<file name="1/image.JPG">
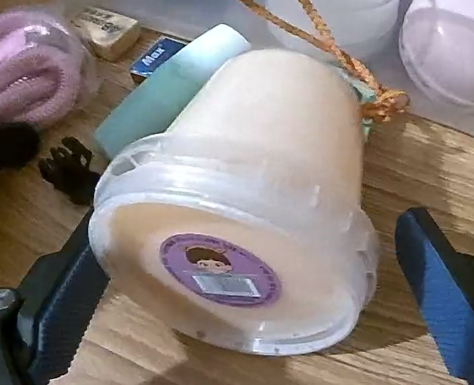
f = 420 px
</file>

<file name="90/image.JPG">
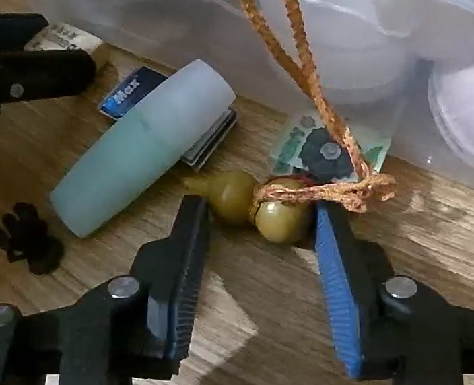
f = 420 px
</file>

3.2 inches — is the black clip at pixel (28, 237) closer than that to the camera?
no

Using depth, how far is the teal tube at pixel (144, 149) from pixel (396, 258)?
about 3.4 inches

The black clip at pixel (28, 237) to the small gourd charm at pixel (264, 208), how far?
about 3.0 inches

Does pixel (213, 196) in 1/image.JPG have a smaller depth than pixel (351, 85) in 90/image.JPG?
yes

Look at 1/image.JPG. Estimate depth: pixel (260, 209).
about 2.8 inches

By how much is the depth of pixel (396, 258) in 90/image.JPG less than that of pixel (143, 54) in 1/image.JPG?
2.3 inches

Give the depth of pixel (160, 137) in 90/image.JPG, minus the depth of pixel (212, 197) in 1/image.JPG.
2.2 inches

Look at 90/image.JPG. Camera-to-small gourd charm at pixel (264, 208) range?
about 4.7 inches

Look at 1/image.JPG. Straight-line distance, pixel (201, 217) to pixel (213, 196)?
about 0.2 inches

